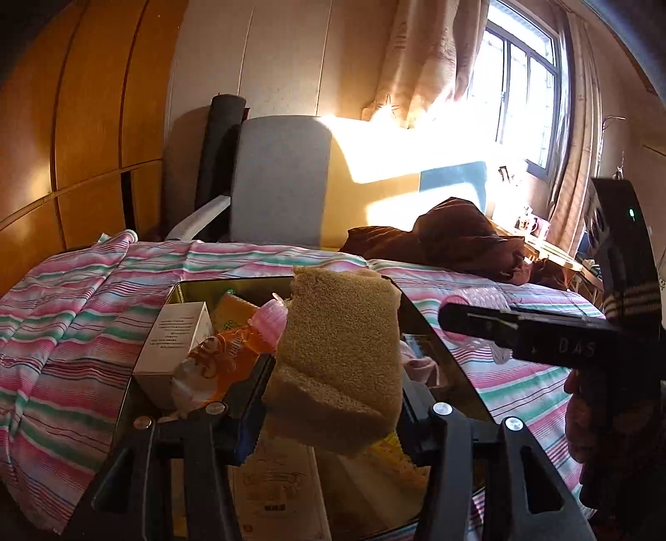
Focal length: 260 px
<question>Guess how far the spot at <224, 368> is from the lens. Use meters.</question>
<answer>0.161 meters.</answer>
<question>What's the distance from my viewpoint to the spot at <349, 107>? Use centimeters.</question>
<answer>100.0 centimeters.</answer>
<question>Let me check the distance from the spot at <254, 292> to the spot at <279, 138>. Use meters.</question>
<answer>0.833 meters.</answer>
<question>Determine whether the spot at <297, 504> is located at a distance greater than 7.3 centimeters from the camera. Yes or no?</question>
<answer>Yes.</answer>
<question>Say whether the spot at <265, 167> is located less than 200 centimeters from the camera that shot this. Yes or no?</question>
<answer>Yes.</answer>
